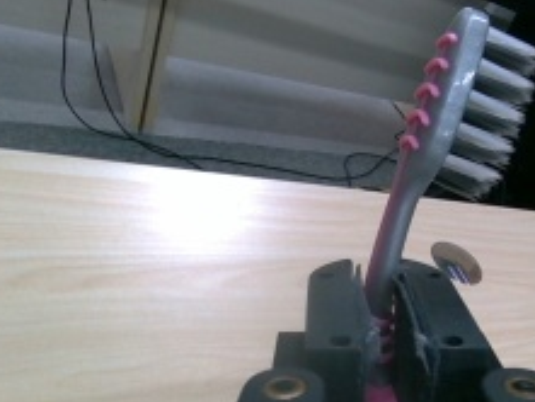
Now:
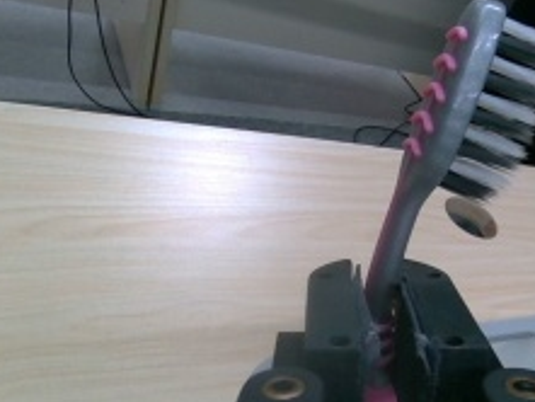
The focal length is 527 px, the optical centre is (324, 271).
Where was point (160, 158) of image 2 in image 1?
[150, 205]
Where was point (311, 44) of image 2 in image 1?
[303, 73]
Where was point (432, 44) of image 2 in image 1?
[422, 75]
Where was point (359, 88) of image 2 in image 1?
[350, 115]
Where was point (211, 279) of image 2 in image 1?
[198, 331]
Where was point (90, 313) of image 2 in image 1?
[75, 369]
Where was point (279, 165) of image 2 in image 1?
[267, 211]
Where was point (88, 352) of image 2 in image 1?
out of view
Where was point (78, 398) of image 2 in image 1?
out of view
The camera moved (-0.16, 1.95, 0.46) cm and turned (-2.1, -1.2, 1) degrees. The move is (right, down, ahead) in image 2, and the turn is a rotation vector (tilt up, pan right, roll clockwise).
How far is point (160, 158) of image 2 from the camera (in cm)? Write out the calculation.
Same point in image 1: (150, 205)
Lens distortion: small
Corrected for the turn = (150, 205) rotated by (2.1, 1.2, -1) degrees = (160, 189)
Shift in y = 189 - 158 = 31 px
Pixels from centre = 189 - 271 = -82 px
Depth = (focal length * move down - pixels from centre * move ahead) / shift = (527 * 1.95 - (-82) * 0.46) / 31 = (1027.65 - (-37.72)) / 31 = 1065.37 / 31 = 34.4 cm
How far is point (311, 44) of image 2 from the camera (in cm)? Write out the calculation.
Same point in image 1: (303, 73)
Lens distortion: small
Corrected for the turn = (303, 73) rotated by (2.1, 1.2, -1) degrees = (310, 51)
Shift in y = 51 - 44 = 7 px, too small to triangulate
Depth ≈ 155.2 cm
